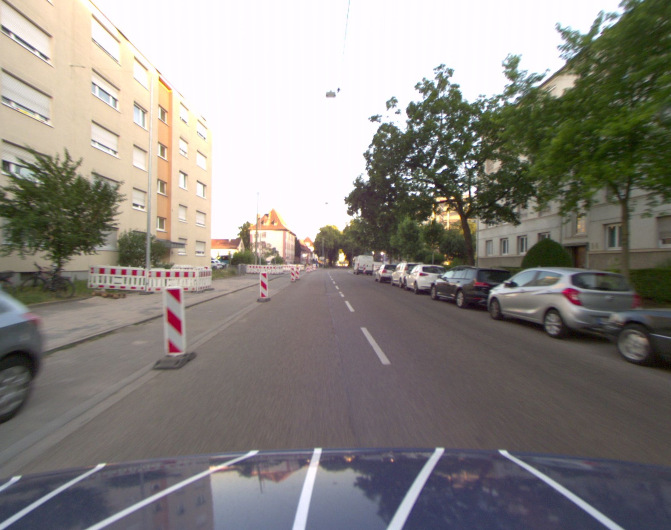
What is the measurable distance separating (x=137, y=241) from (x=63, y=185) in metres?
7.78

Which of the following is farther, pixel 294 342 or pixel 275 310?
pixel 275 310

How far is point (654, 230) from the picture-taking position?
66.4ft

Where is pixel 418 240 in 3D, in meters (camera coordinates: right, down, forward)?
(8.93, -2.59, 39.77)

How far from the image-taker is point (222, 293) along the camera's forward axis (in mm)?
17971

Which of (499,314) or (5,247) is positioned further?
(5,247)

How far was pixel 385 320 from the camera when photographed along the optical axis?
10.3m

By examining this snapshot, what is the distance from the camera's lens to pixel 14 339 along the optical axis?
346cm

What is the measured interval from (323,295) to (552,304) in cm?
1139

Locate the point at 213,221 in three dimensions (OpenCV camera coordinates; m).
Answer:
(-12.51, -4.34, 36.09)

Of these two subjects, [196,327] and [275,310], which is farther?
[275,310]

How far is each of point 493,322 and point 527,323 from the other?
57.1 inches

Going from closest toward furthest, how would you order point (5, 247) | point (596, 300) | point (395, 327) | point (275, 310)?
point (596, 300) → point (395, 327) → point (275, 310) → point (5, 247)

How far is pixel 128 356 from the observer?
6327mm

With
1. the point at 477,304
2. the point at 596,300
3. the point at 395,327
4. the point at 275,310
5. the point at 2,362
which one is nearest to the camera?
the point at 2,362

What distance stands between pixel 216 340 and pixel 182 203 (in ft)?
80.1

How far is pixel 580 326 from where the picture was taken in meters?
7.12

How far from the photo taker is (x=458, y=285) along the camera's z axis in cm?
1252

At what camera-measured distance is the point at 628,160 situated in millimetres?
11178

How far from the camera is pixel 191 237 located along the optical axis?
1219 inches

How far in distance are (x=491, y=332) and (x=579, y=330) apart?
1.86 m

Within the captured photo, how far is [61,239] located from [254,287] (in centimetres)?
1228

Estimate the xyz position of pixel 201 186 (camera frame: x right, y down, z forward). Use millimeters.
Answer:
(-12898, -7503, 33884)
